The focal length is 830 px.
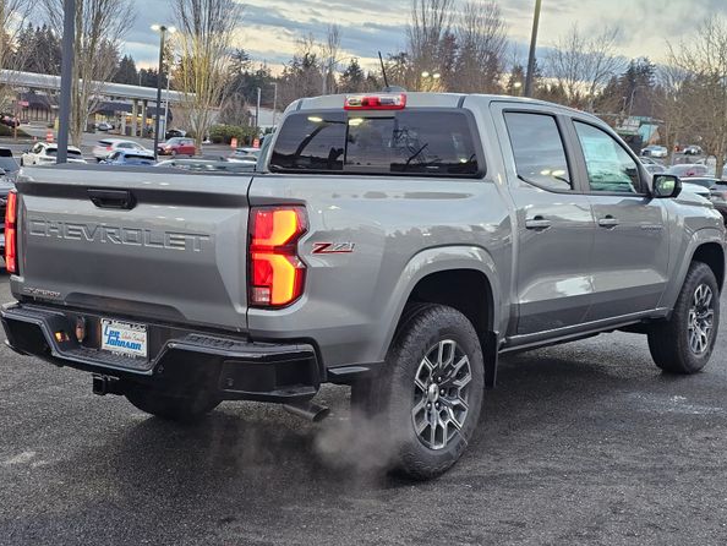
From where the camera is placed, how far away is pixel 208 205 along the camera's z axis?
11.3 feet

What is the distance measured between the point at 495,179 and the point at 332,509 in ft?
6.38

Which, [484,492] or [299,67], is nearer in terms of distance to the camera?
[484,492]

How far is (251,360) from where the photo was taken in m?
3.30

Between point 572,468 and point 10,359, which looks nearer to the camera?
point 572,468

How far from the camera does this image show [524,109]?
495 cm

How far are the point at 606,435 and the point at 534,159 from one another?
1696 mm

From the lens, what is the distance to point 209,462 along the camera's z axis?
4.25 m

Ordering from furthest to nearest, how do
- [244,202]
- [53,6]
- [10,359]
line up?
[53,6], [10,359], [244,202]

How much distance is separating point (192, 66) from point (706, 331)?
30.4 metres

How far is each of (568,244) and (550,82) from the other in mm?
38815

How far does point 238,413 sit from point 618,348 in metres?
3.99

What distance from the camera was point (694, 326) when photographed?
6.52 m

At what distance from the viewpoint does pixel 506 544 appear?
3.44 m

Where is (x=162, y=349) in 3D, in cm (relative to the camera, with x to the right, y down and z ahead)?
(-85, 32, 351)

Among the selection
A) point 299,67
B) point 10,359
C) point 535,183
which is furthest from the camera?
point 299,67

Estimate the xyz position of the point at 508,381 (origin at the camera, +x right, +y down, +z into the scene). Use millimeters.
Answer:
(1082, 808, 6179)

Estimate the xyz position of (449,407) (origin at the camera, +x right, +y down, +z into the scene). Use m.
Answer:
(0.44, 0.69, 4.24)

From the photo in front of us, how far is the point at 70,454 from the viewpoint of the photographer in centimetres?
428

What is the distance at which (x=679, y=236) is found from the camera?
6.04 m

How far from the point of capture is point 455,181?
14.0 ft

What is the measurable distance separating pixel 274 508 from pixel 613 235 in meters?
2.90

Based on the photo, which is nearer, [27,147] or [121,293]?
[121,293]
